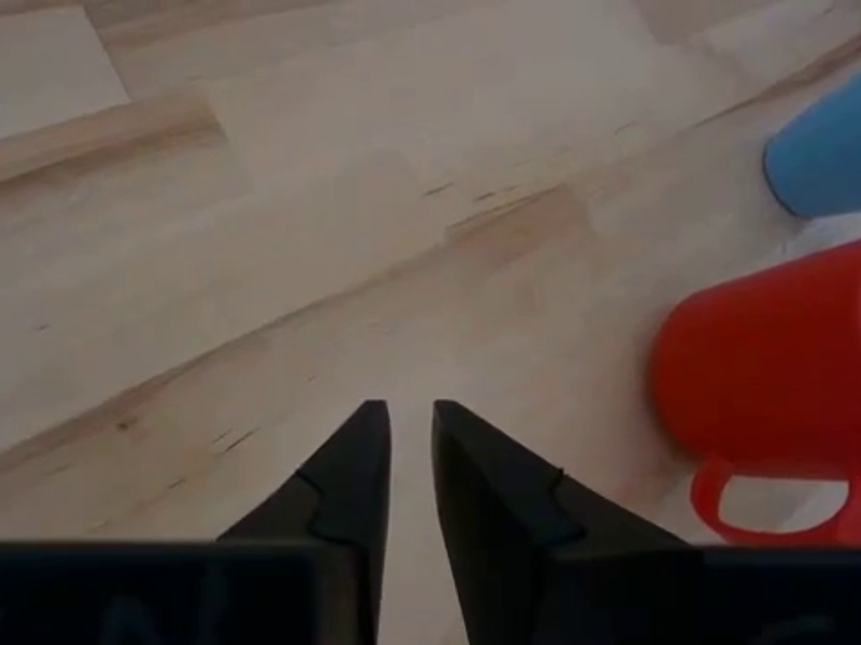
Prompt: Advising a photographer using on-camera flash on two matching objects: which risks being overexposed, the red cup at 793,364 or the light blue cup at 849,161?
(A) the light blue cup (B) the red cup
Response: B

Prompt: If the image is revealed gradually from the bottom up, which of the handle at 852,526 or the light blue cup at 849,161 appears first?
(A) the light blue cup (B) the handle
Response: B

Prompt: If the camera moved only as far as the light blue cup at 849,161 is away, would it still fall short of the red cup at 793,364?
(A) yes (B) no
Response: B

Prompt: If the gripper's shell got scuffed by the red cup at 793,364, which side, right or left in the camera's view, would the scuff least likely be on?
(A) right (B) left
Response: B

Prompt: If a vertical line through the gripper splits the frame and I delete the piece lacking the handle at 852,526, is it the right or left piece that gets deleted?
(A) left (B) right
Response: A

